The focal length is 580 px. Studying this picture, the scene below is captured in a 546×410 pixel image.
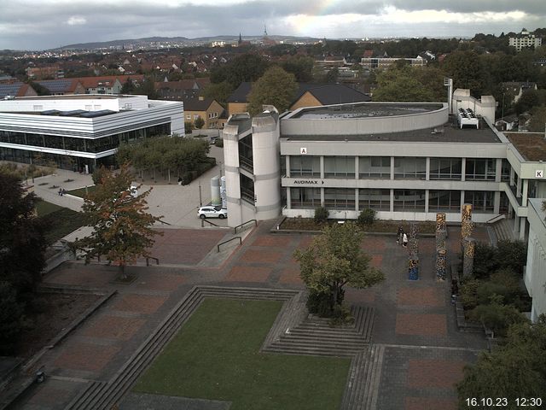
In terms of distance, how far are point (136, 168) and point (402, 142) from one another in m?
31.1

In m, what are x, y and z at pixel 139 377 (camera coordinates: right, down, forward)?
(-5.29, 6.81, 23.14)

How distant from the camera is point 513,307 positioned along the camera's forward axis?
23406 mm

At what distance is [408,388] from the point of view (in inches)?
836

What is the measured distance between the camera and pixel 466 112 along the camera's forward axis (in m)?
51.3

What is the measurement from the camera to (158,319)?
27.5 m

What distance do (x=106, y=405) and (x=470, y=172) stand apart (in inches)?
1088

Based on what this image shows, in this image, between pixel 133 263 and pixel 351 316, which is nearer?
pixel 351 316

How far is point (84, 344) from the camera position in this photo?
2553 cm

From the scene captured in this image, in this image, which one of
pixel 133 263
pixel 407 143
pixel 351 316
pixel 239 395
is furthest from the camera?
pixel 407 143

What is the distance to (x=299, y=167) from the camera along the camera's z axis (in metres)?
41.6

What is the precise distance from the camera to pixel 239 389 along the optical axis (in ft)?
71.7

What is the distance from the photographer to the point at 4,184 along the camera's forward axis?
28.6 m

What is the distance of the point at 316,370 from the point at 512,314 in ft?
26.0

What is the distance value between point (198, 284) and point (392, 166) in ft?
52.9

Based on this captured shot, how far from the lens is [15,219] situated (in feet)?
94.6

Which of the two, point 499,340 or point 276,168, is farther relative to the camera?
point 276,168

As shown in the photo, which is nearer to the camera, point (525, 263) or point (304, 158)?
point (525, 263)

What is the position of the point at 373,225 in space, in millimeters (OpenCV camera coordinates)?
(6782, 1356, 39500)

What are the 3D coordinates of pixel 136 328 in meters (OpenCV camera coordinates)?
(-6.26, 5.63, 26.67)

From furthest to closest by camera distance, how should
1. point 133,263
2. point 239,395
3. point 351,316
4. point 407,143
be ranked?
point 407,143
point 133,263
point 351,316
point 239,395

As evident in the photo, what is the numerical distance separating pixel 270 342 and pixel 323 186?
17.8 metres

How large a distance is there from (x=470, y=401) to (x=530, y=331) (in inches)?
102
